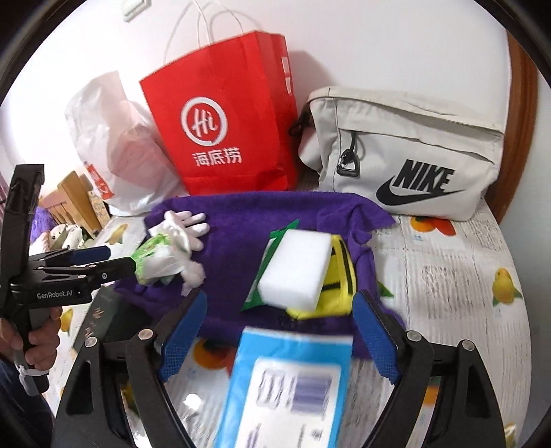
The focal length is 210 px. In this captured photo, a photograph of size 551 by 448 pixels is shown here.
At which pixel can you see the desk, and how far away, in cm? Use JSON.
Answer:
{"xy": [458, 275], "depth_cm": 20.6}

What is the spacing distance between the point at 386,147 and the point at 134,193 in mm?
453

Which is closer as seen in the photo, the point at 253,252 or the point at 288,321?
the point at 288,321

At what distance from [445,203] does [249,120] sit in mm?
313

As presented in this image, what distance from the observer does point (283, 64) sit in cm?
24.9

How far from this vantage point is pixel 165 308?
208 mm

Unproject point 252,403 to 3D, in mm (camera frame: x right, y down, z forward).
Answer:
(-20, 122, 117)

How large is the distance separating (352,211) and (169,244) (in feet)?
0.824

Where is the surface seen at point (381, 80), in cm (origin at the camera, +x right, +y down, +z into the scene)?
(17.8, -27.1, 26.9)

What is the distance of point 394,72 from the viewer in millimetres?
248

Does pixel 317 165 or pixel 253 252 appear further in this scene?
pixel 317 165

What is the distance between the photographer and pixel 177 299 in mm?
249

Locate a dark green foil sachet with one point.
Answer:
(275, 241)

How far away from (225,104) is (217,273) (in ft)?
0.775

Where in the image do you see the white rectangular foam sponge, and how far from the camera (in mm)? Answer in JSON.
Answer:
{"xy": [295, 272], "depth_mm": 183}

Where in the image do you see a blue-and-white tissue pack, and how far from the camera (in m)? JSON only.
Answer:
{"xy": [293, 385], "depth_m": 0.123}

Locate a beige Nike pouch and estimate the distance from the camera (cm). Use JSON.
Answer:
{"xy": [406, 151], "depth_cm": 22.4}

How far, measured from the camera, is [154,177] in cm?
36.6

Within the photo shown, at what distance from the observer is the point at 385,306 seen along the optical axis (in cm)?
20.8

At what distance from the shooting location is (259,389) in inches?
4.87

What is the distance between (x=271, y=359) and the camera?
13.9 cm

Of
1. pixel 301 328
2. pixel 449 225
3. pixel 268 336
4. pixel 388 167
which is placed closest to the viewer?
pixel 268 336
